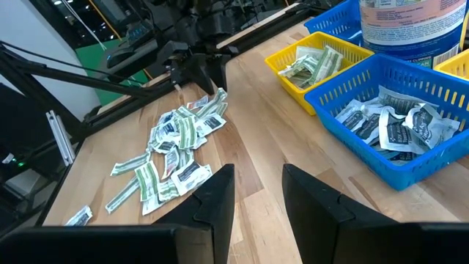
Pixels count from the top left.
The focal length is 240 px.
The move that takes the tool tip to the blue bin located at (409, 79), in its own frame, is 18 centimeters to the right, 2 centimeters up and 18 centimeters forward.
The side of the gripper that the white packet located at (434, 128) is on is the right.
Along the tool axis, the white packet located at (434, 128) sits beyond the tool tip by 12 centimeters.
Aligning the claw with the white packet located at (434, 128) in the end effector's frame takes 18 centimeters to the right and 2 centimeters down.
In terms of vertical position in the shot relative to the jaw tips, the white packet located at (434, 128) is further up.
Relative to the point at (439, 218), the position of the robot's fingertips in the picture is higher.
